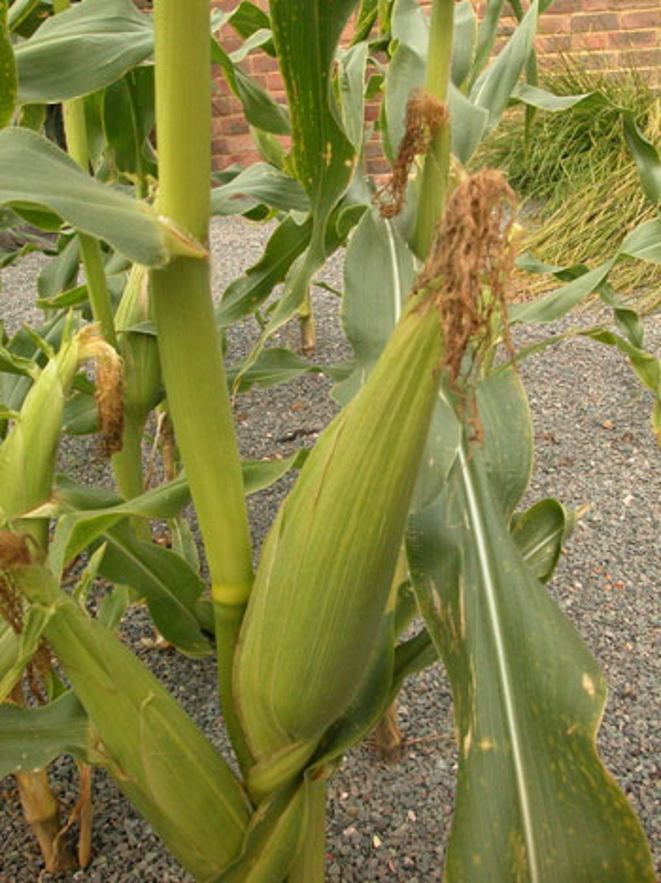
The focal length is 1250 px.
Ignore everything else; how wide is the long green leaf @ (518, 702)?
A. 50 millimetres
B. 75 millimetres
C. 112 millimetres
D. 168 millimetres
B
